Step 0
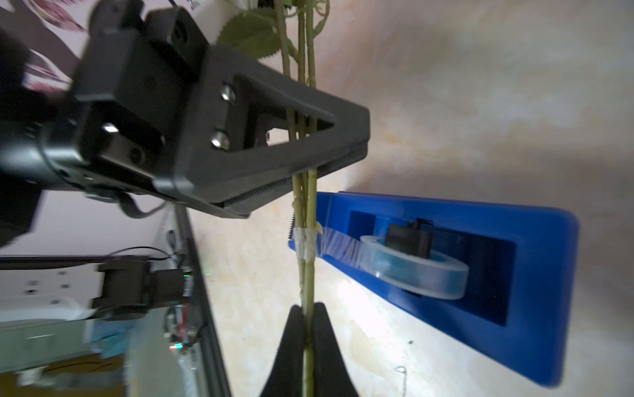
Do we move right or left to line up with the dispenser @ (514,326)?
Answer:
right
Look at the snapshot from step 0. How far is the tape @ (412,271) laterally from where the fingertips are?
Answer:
right 4.5 centimetres
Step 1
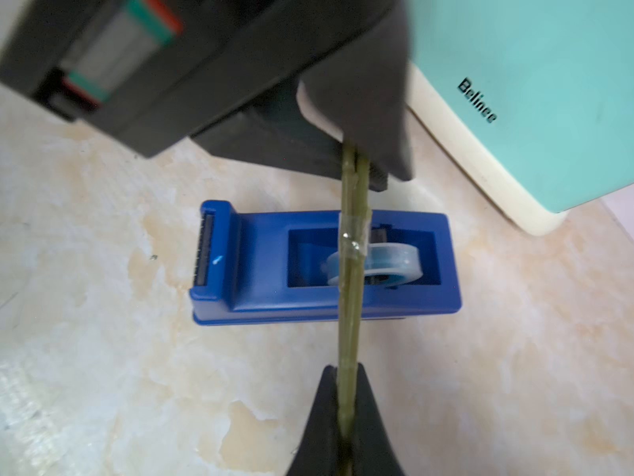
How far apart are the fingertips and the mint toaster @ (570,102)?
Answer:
23.7 centimetres
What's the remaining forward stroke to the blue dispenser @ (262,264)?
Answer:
5.8 centimetres
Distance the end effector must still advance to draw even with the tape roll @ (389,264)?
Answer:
5.0 centimetres
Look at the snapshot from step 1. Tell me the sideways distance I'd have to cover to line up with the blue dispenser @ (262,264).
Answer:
left 4.6 centimetres
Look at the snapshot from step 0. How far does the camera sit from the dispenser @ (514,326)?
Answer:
8.2 centimetres
